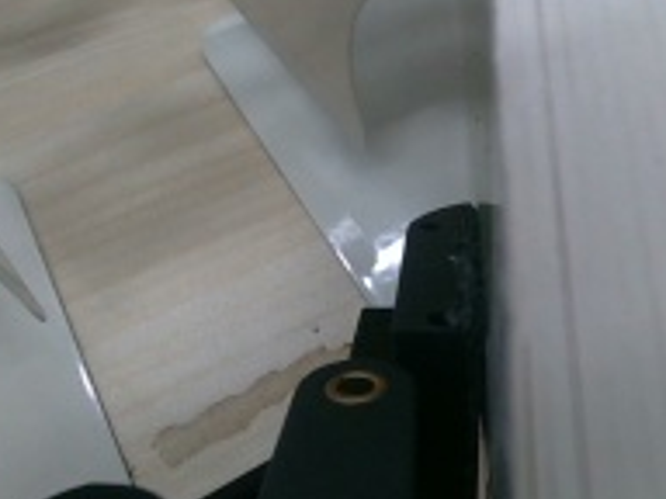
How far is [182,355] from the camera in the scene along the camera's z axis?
171mm

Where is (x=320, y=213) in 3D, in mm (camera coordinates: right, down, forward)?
(-2, -9, 183)

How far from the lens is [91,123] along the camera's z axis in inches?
7.98

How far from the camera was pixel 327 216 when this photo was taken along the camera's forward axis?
0.18 metres

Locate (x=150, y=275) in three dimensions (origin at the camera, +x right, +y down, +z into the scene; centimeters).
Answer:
(-4.0, 0.6, 18.0)

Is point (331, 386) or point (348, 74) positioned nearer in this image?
point (331, 386)

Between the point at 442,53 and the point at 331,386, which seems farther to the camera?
the point at 442,53

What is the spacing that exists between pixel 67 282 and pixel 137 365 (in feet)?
0.09

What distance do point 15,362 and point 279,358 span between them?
55 millimetres

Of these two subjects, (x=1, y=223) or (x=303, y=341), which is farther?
(x=1, y=223)

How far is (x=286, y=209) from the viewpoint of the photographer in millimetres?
185

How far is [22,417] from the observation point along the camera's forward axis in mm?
167

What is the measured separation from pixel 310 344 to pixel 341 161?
0.156 ft

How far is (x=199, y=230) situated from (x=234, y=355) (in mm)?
33

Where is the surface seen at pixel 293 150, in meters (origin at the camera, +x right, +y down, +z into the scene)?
(-0.009, -0.025, 0.191)

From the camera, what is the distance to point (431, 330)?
0.09 metres

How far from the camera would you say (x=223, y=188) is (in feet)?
0.62

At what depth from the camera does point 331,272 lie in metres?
0.18

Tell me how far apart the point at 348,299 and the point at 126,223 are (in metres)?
0.06

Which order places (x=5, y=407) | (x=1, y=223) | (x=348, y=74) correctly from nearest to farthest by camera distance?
1. (x=348, y=74)
2. (x=5, y=407)
3. (x=1, y=223)

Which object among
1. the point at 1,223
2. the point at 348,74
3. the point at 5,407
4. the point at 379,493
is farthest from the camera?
the point at 1,223

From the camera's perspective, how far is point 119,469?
0.16 meters
